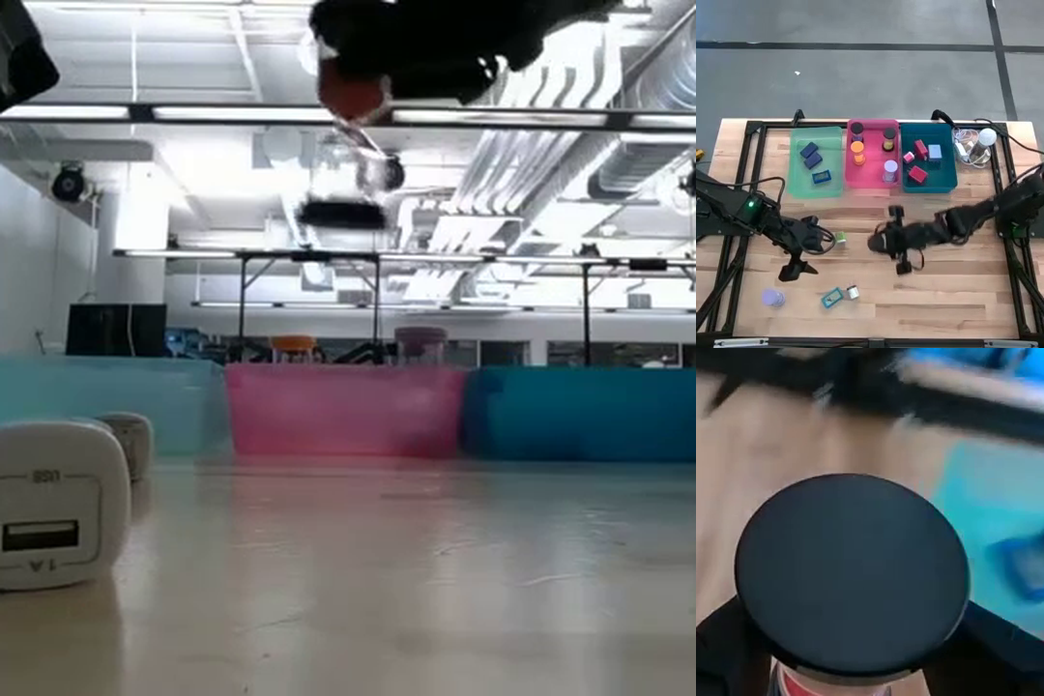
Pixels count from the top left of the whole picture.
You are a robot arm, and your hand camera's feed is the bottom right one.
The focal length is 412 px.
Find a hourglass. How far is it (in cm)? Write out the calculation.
Location: (853, 575)
Opposite edges: (761, 634), (968, 577)
Span in pixels = sqrt((968 - 761)^2 + (634 - 577)^2) = 215 px
Physical span ≈ 4.0 cm
Distance from the camera = focal length * physical span / span in pixels = 412 * 4.0 / 215 = 7.7 cm
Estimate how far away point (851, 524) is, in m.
0.09
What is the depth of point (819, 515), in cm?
8.6
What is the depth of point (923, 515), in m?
0.09
